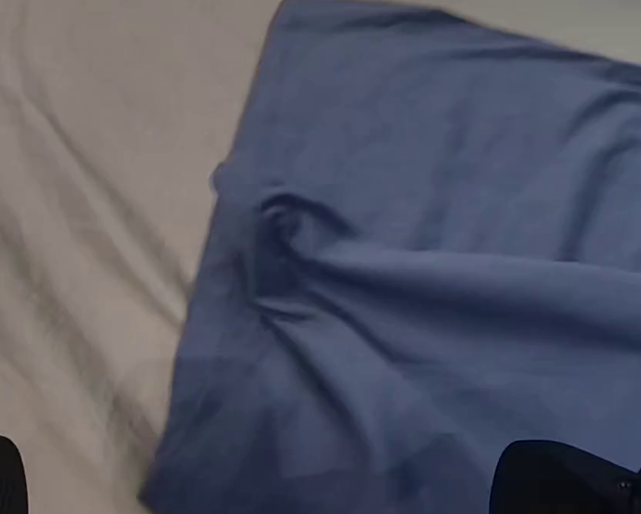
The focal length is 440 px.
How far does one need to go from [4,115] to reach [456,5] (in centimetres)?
41.2

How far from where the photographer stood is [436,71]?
0.952 feet

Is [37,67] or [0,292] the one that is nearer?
[0,292]

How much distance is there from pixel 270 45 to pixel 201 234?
0.593 ft

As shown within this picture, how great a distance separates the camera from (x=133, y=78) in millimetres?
263

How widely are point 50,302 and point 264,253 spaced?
96 mm

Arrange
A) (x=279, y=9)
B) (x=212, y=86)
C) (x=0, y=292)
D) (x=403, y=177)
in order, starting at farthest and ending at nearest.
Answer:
(x=279, y=9) → (x=212, y=86) → (x=403, y=177) → (x=0, y=292)

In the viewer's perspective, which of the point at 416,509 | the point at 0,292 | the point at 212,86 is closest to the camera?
the point at 416,509

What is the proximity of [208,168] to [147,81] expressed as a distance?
103 mm

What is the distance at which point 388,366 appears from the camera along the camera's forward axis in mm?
160

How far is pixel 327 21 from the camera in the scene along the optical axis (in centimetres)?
32.6

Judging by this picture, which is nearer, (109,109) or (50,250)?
(50,250)

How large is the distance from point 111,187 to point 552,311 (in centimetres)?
21.5

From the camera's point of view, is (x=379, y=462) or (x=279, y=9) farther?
(x=279, y=9)

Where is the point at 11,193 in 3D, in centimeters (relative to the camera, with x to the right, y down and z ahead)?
(-16.6, -3.3, 19.5)

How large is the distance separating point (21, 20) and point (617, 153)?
545 millimetres

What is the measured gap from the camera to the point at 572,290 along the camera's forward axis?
0.565 ft

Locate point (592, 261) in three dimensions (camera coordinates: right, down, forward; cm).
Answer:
(14.0, 0.4, 19.9)

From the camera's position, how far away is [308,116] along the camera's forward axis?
245mm

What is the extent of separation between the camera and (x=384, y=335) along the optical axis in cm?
16.7

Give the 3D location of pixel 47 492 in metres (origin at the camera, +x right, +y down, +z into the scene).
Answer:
(-0.092, 0.085, 0.118)

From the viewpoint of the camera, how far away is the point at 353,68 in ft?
0.925

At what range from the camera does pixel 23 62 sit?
0.911 feet
